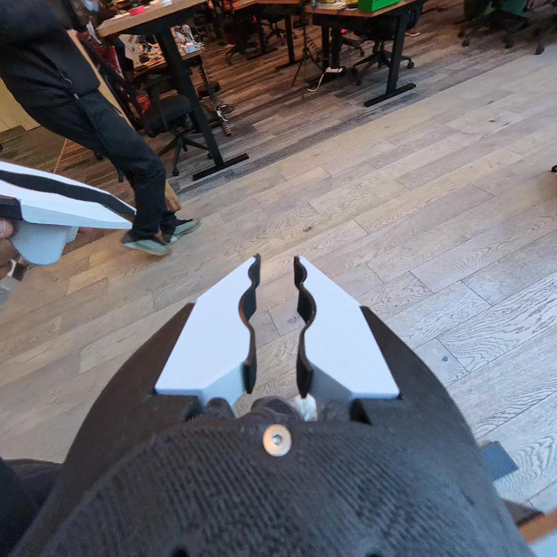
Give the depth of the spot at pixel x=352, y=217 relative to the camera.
154.5 centimeters.
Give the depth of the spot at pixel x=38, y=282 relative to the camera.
179.4 centimeters.
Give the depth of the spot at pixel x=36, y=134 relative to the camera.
414.6 centimeters.
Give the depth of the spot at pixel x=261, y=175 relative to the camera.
205.4 centimeters.
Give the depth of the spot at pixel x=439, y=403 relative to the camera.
6.1 centimeters.
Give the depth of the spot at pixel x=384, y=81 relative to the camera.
268.3 centimeters.
